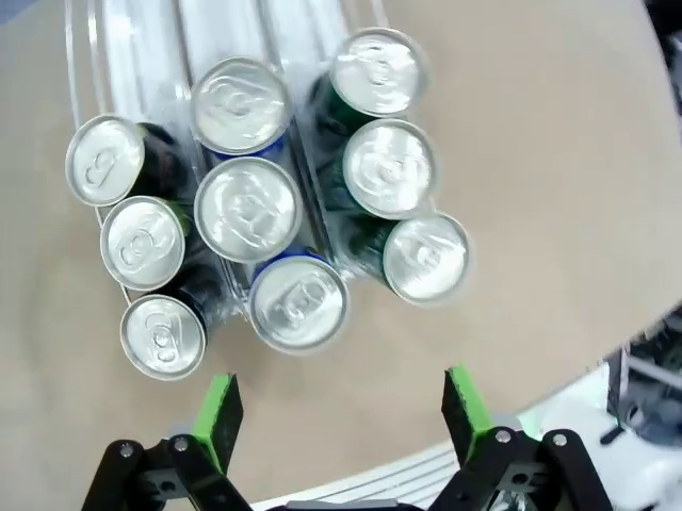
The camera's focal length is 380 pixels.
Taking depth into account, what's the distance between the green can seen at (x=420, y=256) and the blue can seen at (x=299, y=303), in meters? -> 0.068 m
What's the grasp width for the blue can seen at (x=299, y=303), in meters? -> 0.051 m
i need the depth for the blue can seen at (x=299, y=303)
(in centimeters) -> 19.3 cm
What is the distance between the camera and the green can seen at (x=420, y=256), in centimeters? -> 20.1 cm
